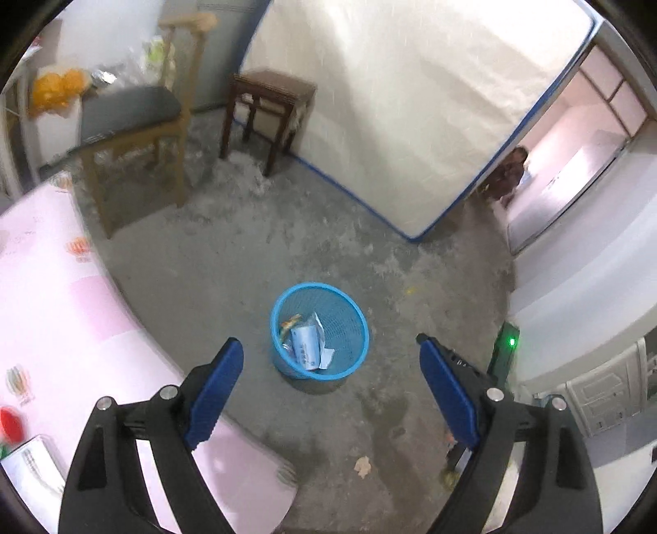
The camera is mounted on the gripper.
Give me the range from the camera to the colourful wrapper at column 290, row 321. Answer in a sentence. The distance from the camera to the colourful wrapper at column 290, row 321 is 71.5 centimeters.
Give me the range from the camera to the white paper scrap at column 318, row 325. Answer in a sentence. The distance from the camera to the white paper scrap at column 318, row 325 is 74.6 centimeters.
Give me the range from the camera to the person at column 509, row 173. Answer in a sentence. The distance from the camera to the person at column 509, row 173 is 228.0 centimeters.
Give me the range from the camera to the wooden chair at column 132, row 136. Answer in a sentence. The distance from the camera to the wooden chair at column 132, row 136 is 45.0 centimeters.
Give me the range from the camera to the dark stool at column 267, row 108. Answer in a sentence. The distance from the camera to the dark stool at column 267, row 108 is 85.9 centimeters.
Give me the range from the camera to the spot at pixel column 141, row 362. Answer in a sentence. The distance from the camera to the spot at pixel column 141, row 362 is 20.0 centimeters.
